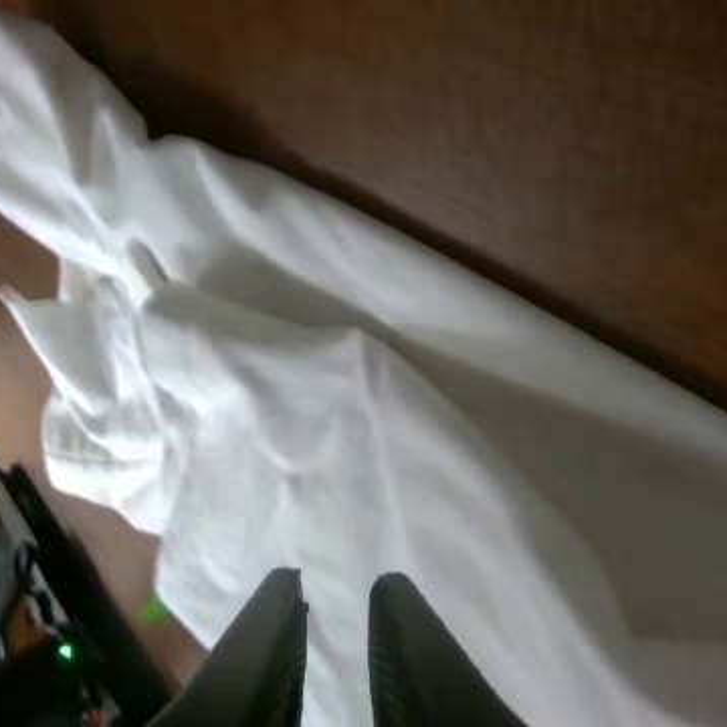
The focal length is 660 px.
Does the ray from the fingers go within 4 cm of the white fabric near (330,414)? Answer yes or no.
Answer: Yes
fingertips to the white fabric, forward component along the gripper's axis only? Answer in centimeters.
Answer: 10.5 cm
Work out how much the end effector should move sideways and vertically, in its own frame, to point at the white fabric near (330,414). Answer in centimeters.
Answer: Left: 0.2 cm; down: 2.8 cm
